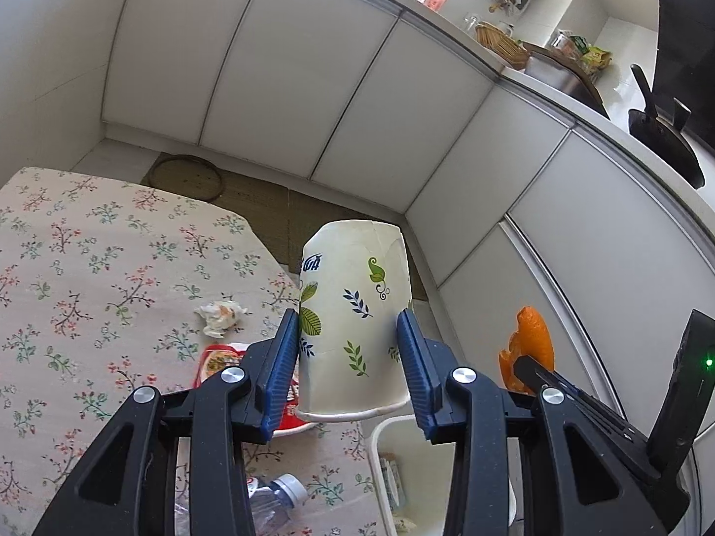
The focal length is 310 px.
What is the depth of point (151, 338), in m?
0.262
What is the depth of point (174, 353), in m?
0.266
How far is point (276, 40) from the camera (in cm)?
68.3
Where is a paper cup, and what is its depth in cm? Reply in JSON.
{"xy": [354, 265], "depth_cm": 11.6}
